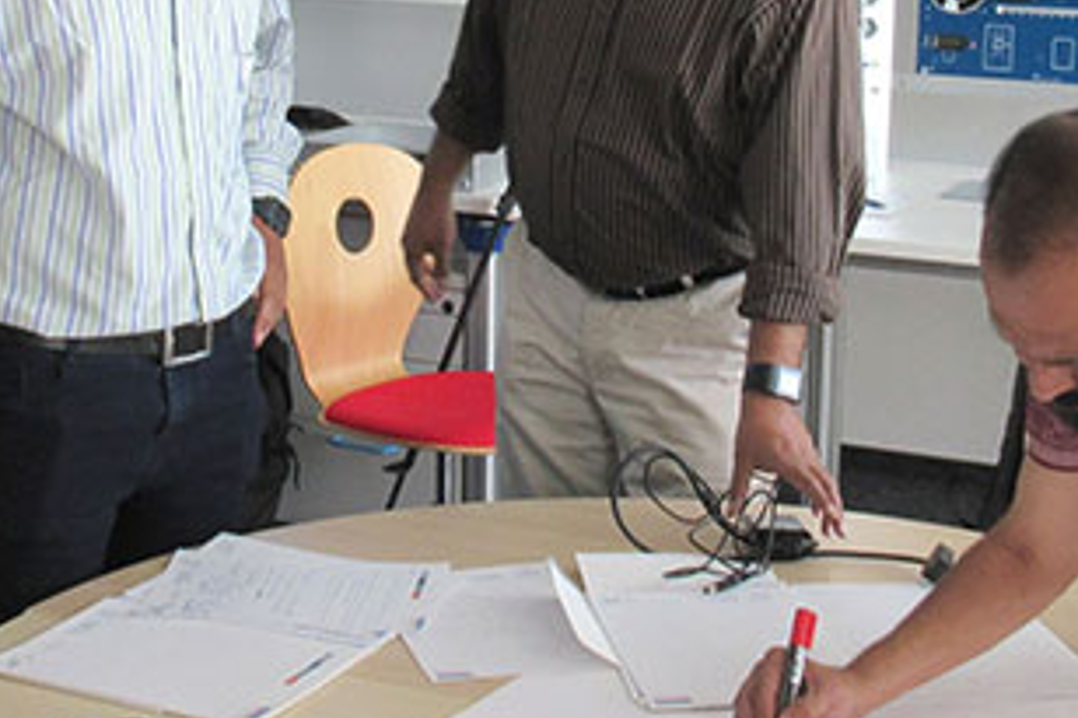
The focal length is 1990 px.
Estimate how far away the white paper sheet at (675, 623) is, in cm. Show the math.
Edge pixels: (586, 606), (801, 606)
True span ≈ 18.5 cm
Apparent span = 801 - 586 = 215 px
Depth = focal length × true span / apparent span = 1990 × 18.5 / 215 = 171.2 cm
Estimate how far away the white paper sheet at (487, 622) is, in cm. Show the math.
Edge pixels: (402, 639), (572, 620)
True span ≈ 14.7 cm
Apparent span = √((572 - 402)² + (639 - 620)²) = 171 px
Depth = focal length × true span / apparent span = 1990 × 14.7 / 171 = 171.1 cm
